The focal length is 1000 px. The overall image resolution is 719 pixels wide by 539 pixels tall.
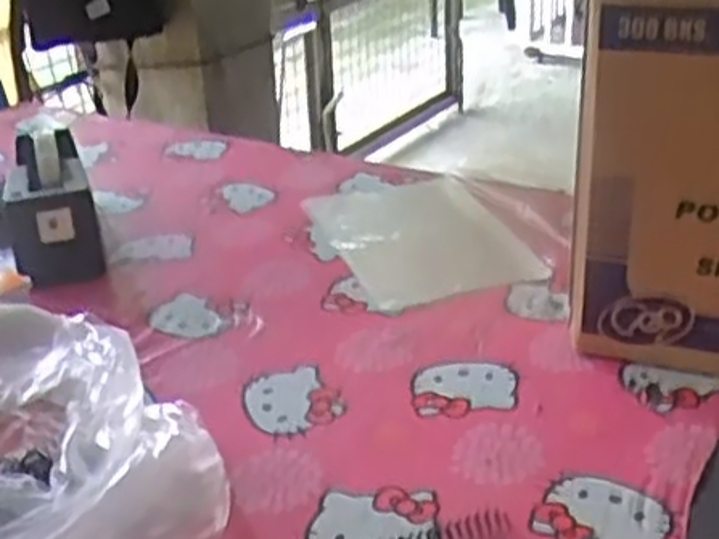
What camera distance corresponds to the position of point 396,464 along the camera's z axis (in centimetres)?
67.3

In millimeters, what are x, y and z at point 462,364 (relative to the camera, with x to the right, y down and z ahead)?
(81, 75, 785)

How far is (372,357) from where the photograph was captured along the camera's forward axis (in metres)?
0.808

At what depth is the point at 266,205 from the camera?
1100 millimetres

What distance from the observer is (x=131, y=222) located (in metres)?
1.065

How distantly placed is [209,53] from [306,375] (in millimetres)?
1701

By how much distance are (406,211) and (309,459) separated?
0.415m

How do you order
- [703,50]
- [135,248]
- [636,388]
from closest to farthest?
[703,50] < [636,388] < [135,248]

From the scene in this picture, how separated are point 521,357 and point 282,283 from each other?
0.248 m

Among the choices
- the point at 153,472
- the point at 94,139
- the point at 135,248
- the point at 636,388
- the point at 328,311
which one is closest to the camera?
the point at 153,472

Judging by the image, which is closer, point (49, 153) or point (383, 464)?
point (383, 464)

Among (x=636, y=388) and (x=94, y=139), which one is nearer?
(x=636, y=388)

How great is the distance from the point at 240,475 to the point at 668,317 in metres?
0.335

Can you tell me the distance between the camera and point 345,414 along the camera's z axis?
29.27 inches

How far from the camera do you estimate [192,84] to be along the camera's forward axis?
2.333 m

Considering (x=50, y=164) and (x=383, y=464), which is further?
(x=50, y=164)

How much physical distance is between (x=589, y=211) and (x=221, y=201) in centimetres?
50.8

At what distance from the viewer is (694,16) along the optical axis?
656 mm

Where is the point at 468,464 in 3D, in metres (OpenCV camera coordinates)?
(0.074, 0.131, 0.671)

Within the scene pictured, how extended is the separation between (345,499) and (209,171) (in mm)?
646

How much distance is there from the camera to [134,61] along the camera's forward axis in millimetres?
2272

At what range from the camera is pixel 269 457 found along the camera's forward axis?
0.701 metres

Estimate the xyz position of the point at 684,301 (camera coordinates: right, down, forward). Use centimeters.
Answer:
(24.1, 2.4, 73.6)
